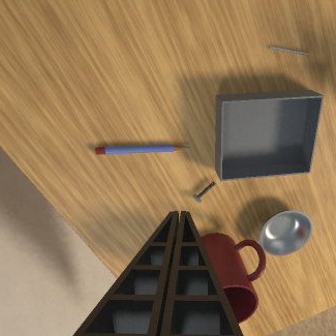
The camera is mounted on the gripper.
in-plane offset from the gripper axis to the bowl at column 285, row 233 (centimetres): right: 14.4; down: 20.8
the tray at column 266, row 133 lateral displacement from the jaws (centimetres): right: 9.2
the tray at column 266, row 133 approach-axis distance ahead of gripper (centimetres): 31.5
